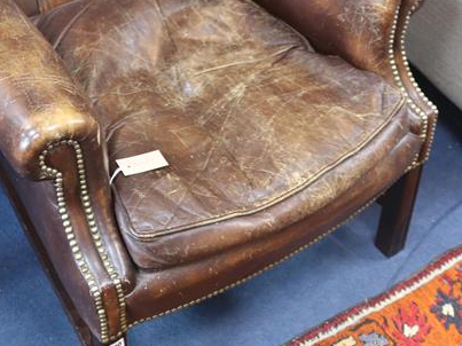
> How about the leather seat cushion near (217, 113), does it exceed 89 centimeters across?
Nope.
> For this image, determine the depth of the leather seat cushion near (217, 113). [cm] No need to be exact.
192 centimeters.
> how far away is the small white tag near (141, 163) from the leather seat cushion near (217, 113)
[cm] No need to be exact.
17 centimeters.
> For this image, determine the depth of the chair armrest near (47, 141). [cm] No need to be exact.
164 centimeters.
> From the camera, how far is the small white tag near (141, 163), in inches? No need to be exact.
71 inches.
